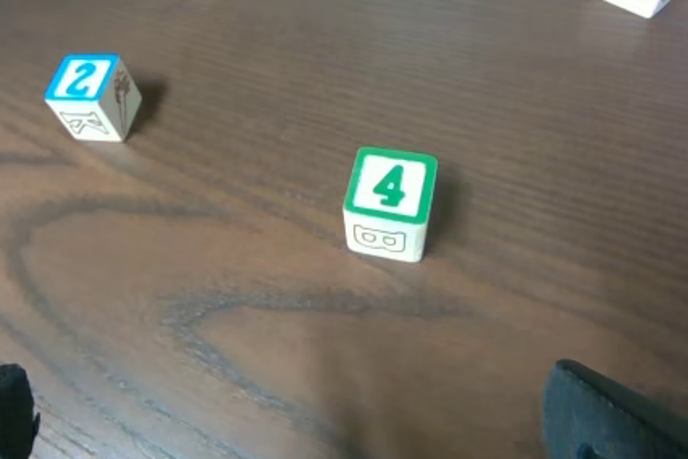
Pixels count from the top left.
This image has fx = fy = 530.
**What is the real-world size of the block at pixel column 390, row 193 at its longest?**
4.2 cm

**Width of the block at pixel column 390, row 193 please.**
2.9 cm

